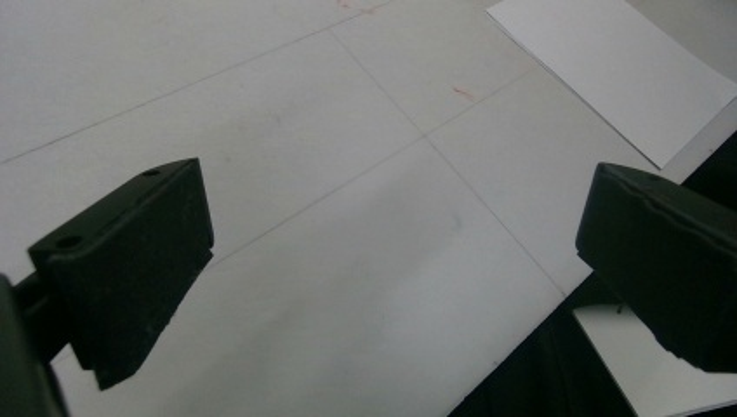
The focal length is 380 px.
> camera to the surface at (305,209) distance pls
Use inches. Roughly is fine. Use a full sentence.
The surface at (305,209) lies at roughly 7 inches from the camera.
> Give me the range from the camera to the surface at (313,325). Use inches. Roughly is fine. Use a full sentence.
In this image, the depth of the surface at (313,325) is roughly 6 inches.
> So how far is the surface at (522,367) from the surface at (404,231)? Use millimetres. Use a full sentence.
A straight line from the surface at (522,367) to the surface at (404,231) would be 79 millimetres long.
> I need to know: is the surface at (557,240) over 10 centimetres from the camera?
yes
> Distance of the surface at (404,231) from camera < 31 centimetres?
yes
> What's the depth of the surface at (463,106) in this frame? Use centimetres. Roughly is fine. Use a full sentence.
From where the picture was taken, the surface at (463,106) is about 22 centimetres away.
